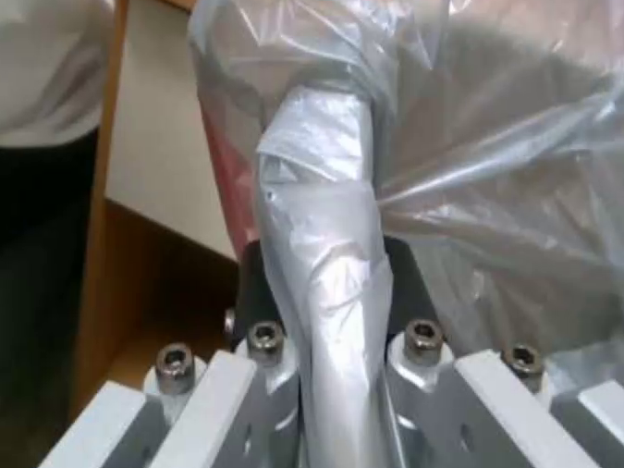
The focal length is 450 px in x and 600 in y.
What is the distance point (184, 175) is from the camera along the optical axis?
38.6cm

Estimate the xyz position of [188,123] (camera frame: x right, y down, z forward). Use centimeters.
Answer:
(-10.4, -7.0, 37.2)

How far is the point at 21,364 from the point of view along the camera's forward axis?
1.874 ft

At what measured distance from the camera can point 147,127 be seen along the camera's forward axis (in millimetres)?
377

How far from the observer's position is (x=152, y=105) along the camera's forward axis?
37.1cm

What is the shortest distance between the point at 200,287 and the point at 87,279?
31.1 centimetres

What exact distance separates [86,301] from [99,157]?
0.121 meters

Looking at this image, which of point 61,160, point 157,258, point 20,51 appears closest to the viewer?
point 20,51

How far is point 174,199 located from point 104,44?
0.171 meters

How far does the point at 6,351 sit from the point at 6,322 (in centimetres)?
4.6

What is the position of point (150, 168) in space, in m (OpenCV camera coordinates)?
(-0.142, -0.043, 0.387)

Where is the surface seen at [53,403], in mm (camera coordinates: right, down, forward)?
(-331, 163, 553)

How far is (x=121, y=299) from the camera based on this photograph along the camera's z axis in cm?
51.9

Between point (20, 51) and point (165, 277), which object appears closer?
point (20, 51)

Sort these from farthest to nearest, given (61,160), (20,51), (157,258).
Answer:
(157,258) → (61,160) → (20,51)

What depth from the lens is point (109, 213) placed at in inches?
16.32

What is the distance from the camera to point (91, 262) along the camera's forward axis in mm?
427

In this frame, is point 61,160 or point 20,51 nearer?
point 20,51

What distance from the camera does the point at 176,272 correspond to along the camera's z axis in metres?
0.723

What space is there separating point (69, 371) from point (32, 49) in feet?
1.217

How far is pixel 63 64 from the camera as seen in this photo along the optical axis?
395 mm

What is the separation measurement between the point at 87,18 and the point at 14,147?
0.119m
